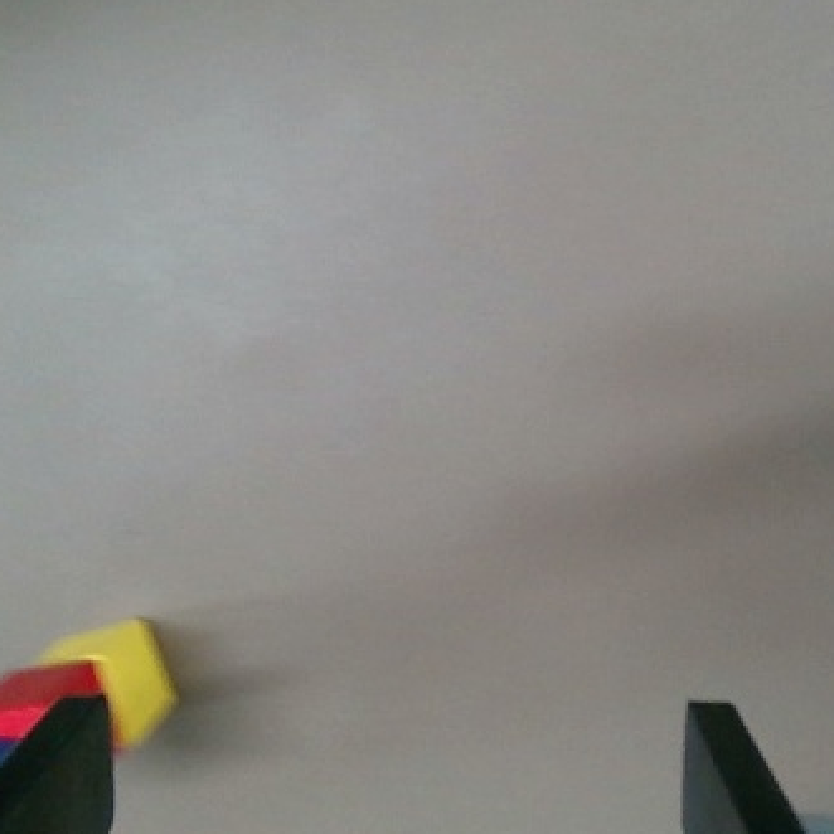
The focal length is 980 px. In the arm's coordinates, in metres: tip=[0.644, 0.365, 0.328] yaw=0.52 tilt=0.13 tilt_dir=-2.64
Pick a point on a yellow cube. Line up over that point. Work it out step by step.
Yellow cube: at (129, 674)
Where the gripper would land: (528, 416)
Error right in the image ≈ -0.204 m
Error up in the image ≈ -0.131 m
Image right, in the arm's axes = (cos(yaw), sin(yaw)) = (cos(0.52), sin(0.52)) = (0.868, 0.497)
Image up, in the arm's axes = (-sin(yaw), cos(yaw)) = (-0.497, 0.868)
Move = error right × image right + error up × image up = -0.204 × (0.868, 0.497) + (-0.131) × (-0.497, 0.868) = (-0.112, -0.215) m
Goal = tip + move = (0.644, 0.365) + (-0.112, -0.215) = (0.532, 0.150) m
Length of the move = √((-0.112)² + (-0.215)²) = 0.242 m
Lined up before the move (within 0.02 m)? 0.242 ≥ 0.02, so no
